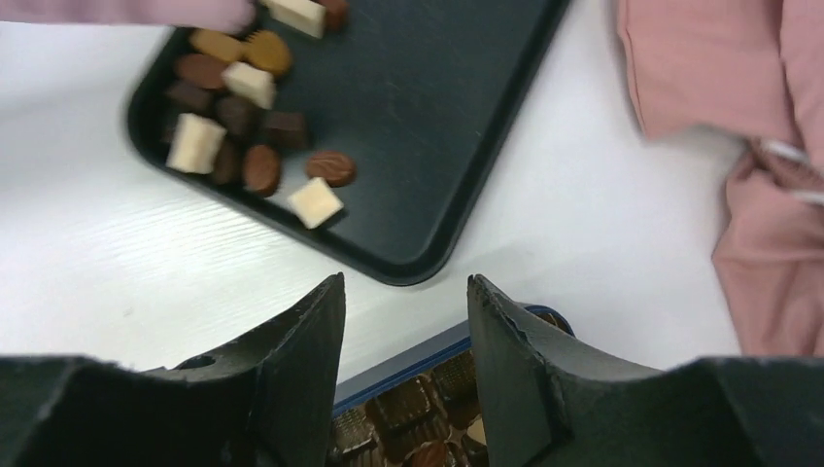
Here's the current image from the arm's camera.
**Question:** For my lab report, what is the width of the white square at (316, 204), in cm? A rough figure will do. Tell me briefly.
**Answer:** Width-wise, the white square at (316, 204) comes in at 3 cm.

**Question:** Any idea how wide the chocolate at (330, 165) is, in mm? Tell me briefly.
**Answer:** In reality, the chocolate at (330, 165) is 25 mm wide.

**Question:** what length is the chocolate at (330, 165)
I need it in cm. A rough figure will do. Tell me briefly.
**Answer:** End to end, the chocolate at (330, 165) spans about 3 cm.

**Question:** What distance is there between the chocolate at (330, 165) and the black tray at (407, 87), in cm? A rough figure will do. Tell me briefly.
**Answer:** The distance from the chocolate at (330, 165) to the black tray at (407, 87) is 9 cm.

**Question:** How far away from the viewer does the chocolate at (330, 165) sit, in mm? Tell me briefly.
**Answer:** The chocolate at (330, 165) lies at roughly 292 mm from the camera.

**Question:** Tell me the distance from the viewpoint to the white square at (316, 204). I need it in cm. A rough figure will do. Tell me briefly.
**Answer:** The estimated depth of the white square at (316, 204) from the camera is 29 cm.

